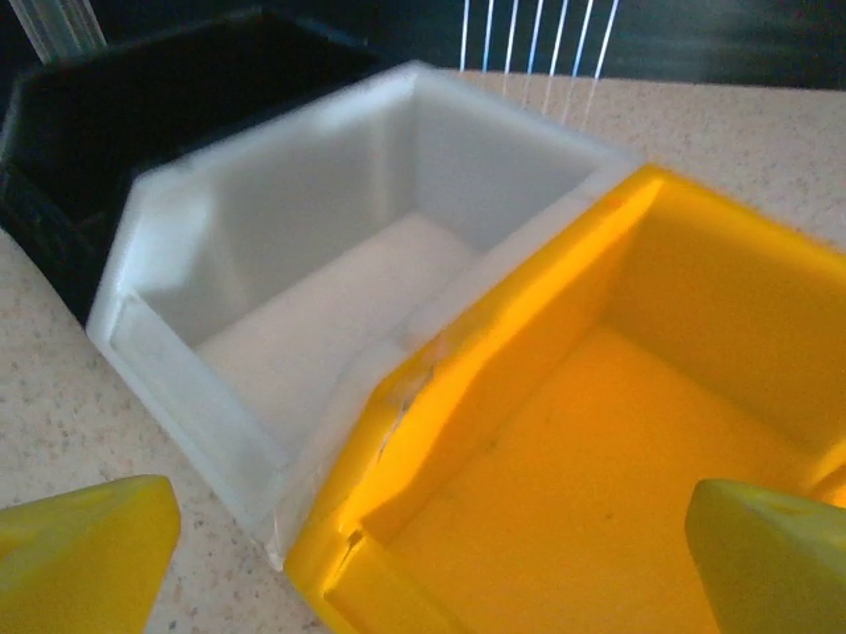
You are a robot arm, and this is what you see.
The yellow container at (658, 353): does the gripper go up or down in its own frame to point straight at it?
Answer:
Move down.
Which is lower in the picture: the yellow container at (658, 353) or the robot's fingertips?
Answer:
The robot's fingertips are lower in the picture.
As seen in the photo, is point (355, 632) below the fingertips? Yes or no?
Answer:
Yes.
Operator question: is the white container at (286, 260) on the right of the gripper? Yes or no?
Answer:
no
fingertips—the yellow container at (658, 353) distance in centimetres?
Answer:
Around 16.7 cm, I'd say.
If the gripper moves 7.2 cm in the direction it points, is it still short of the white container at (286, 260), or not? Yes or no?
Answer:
yes
